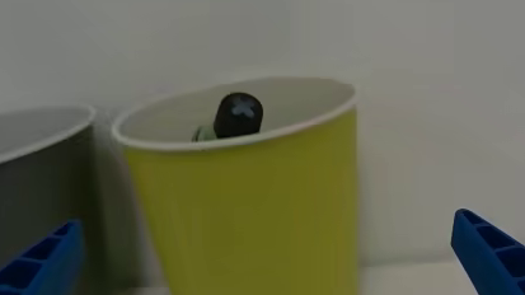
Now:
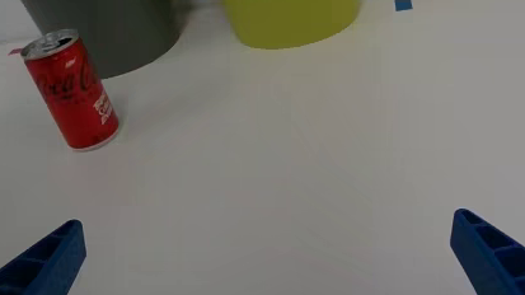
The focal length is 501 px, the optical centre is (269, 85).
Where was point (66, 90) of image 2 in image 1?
out of view
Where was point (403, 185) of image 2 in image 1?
out of view
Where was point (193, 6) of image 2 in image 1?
[141, 283]
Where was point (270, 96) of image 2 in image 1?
out of view
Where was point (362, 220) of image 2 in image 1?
out of view
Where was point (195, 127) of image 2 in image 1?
out of view
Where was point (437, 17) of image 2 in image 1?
out of view
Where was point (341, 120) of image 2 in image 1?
out of view
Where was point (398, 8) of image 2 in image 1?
out of view
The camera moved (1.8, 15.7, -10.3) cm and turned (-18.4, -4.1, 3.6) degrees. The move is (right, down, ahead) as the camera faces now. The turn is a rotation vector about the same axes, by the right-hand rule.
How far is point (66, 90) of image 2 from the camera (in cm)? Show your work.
Same point in image 1: out of view, so can't triangulate
Depth by eye ~ 43.5 cm
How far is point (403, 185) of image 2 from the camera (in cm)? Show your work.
Same point in image 1: out of view, so can't triangulate
Depth by eye ~ 34.2 cm
